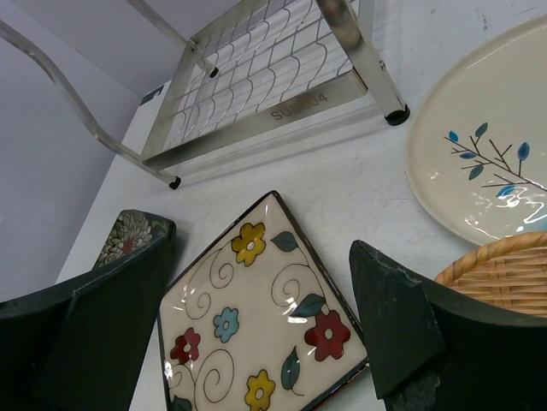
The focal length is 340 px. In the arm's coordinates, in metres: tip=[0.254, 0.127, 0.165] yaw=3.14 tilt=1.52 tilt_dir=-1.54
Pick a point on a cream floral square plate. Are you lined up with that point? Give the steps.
Cream floral square plate: at (261, 331)
Spot straight below the gripper: (389, 324)
Error right in the picture ≈ -0.121 m
Error up in the picture ≈ 0.016 m (as if seen from straight overhead; perspective puts the point's pixel below the landing spot)
Picture right, in the arm's axes = (cos(yaw), sin(yaw)) = (cos(3.14), sin(3.14)) = (-1.000, 0.002)
Picture up, in the arm's axes = (-sin(yaw), cos(yaw)) = (-0.002, -1.000)
Move = error right × picture right + error up × picture up = -0.121 × (-1.000, 0.002) + 0.016 × (-0.002, -1.000) = (0.121, -0.016) m
New position = tip + move = (0.254, 0.127) + (0.121, -0.016) = (0.375, 0.111) m
Distance to move = √(0.121² + (-0.016)²) = 0.122 m
Lined up (within 0.02 m)? 0.122 ≥ 0.02, so no
